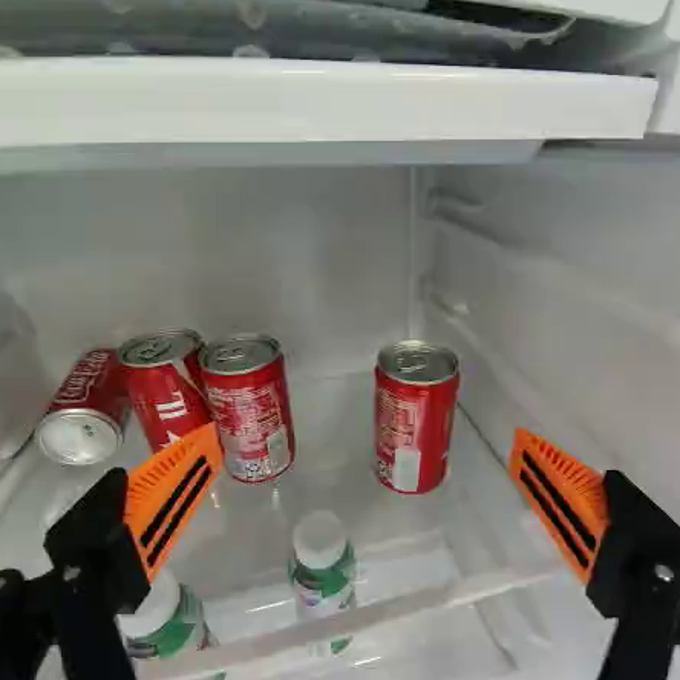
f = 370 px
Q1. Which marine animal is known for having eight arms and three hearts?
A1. The octopus

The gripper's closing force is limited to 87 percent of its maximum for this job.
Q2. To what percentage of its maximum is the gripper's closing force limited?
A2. The closing force is limited to 87 percent of its maximum.

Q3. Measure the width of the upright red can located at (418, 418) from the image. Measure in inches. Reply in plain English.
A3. In reality, the upright red can located at (418, 418) is 2.1 inches wide.

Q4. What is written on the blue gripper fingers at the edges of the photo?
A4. The gripper fingers are orange with black strips, not blue.

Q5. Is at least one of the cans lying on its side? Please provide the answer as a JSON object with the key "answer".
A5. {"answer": "yes"}

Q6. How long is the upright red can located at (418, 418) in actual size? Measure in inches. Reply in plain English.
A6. Taking its longest dimension, the upright red can located at (418, 418) measures about 4.4 inches.

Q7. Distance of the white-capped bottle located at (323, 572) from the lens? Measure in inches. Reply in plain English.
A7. The white-capped bottle located at (323, 572) is at a depth of 10.8 inches.

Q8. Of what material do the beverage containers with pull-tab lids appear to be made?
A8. Metal, likely aluminium

